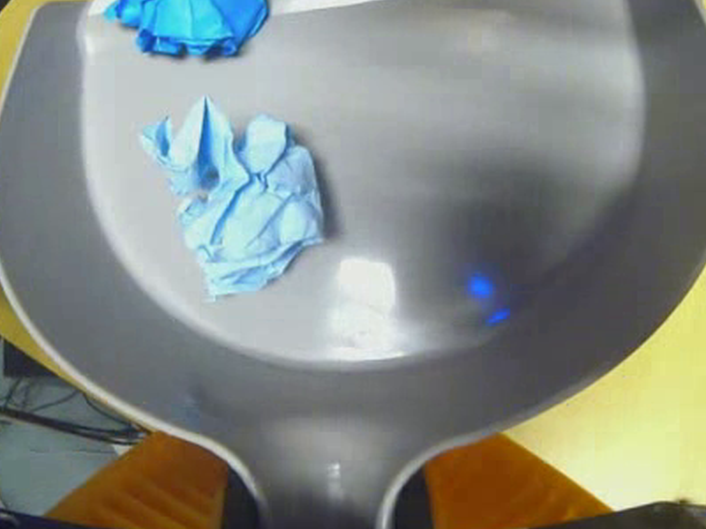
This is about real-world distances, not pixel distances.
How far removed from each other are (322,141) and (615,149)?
79 millimetres

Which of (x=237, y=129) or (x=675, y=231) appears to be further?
(x=237, y=129)

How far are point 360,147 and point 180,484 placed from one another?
4.13 inches

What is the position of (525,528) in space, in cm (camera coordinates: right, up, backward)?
(2.9, -5.2, -8.3)

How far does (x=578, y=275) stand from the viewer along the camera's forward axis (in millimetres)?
131

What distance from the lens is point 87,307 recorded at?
5.13 inches

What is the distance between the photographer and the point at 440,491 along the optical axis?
0.095 m

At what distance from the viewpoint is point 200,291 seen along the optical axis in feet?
0.493

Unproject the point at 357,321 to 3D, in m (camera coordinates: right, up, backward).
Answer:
(0.001, -0.017, -0.145)

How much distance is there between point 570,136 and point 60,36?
157 mm

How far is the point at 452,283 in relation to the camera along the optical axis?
0.142 m

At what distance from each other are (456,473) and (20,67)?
0.531 feet

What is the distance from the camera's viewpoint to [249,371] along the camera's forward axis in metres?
0.140

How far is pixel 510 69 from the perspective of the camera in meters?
0.140

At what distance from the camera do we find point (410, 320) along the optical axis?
0.143m

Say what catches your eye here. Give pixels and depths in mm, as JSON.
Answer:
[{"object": "grey dustpan", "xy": [454, 207], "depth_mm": 144}]
